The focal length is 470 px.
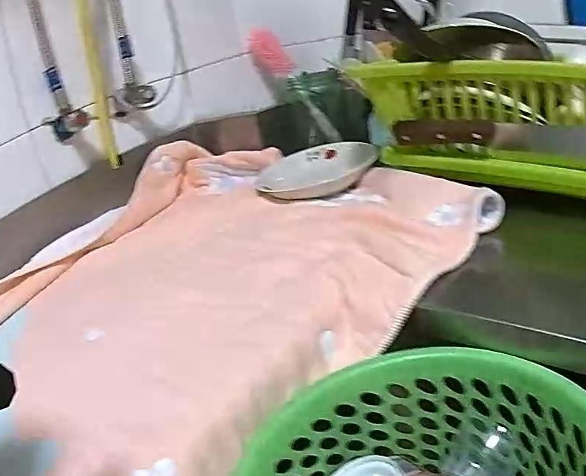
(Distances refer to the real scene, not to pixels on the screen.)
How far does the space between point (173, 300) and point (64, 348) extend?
12.9 cm

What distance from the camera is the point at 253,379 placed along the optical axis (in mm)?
323

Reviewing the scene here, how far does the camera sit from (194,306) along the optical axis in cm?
43.3

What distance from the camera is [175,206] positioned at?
77.5cm

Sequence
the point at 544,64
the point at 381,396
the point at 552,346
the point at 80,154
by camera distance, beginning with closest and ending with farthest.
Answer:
the point at 552,346 < the point at 381,396 < the point at 544,64 < the point at 80,154

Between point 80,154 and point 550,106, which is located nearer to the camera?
point 550,106

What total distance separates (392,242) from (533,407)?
20.1 centimetres

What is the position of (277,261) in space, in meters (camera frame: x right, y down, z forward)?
(-0.015, 0.024, 0.471)

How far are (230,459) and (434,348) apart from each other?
0.182 m

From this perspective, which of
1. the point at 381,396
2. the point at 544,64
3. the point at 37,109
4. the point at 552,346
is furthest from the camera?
the point at 37,109

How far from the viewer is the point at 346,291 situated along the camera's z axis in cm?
39.9

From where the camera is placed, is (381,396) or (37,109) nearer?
(381,396)

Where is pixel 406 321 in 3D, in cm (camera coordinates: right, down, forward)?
(9.6, 7.0, 38.0)

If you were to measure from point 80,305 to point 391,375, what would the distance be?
0.380m

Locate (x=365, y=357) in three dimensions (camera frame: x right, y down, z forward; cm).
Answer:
(5.9, 9.8, 37.0)

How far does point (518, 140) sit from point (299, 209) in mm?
286

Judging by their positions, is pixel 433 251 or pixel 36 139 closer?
pixel 433 251

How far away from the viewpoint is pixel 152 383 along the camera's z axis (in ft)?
1.111

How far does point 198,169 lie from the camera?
83.4 cm

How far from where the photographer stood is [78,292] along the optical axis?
0.556 metres

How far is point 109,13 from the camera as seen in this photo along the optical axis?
0.707 m

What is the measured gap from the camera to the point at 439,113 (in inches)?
20.14

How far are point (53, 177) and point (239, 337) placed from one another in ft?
1.721
